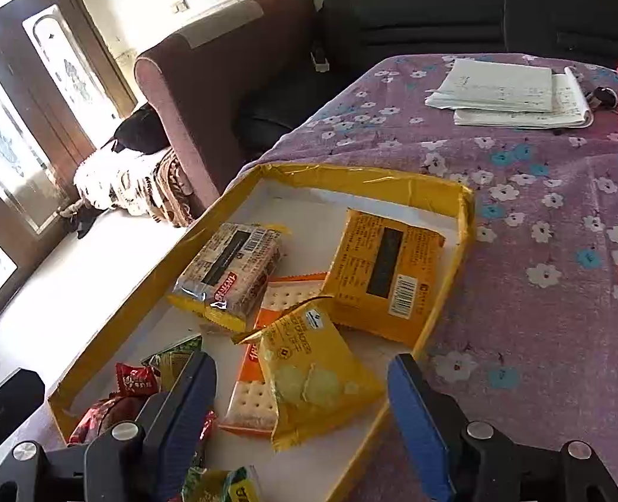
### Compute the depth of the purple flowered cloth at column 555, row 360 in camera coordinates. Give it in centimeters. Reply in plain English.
The z-distance from the camera to the purple flowered cloth at column 555, row 360 is 18.1 centimeters.

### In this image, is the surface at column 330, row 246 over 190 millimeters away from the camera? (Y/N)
Y

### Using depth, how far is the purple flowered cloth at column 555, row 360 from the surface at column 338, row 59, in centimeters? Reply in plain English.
Between the purple flowered cloth at column 555, row 360 and the surface at column 338, row 59, the distance is 155.2 centimeters.

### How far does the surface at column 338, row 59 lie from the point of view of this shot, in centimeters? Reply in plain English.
From the viewpoint of this photo, the surface at column 338, row 59 is 143.9 centimeters away.

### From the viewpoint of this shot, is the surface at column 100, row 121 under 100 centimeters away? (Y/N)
N

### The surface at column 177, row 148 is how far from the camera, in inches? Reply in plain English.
The range from the camera to the surface at column 177, row 148 is 53.8 inches.

